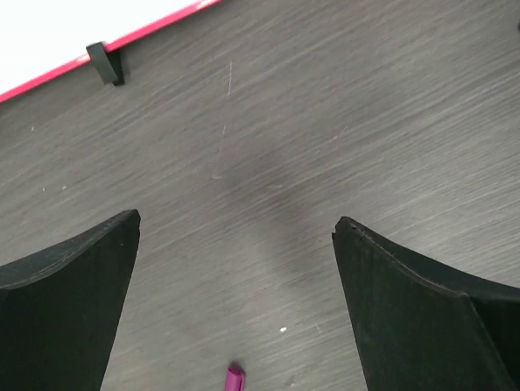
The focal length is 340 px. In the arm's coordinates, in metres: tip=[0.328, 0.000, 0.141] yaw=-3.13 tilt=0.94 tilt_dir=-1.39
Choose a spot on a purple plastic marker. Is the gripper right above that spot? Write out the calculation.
Purple plastic marker: pixel (235, 375)
Where the gripper would land: (273, 209)
Offset right in the image ≈ -0.030 m
Offset up in the image ≈ -0.130 m
Image right, in the arm's axes = (cos(yaw), sin(yaw)) = (cos(-3.13), sin(-3.13)) = (-1.000, -0.012)
Image up, in the arm's axes = (-sin(yaw), cos(yaw)) = (0.012, -1.000)
Move = offset right * image right + offset up * image up = -0.030 * (-1.000, -0.012) + (-0.130) * (0.012, -1.000) = (0.028, 0.130) m
Target = tip + move = (0.328, 0.000) + (0.028, 0.130) = (0.356, 0.130) m
Distance to move = sqrt(0.028^2 + 0.130^2) = 0.133 m
Lined up (within 0.02 m)? 0.133 >= 0.02, so no
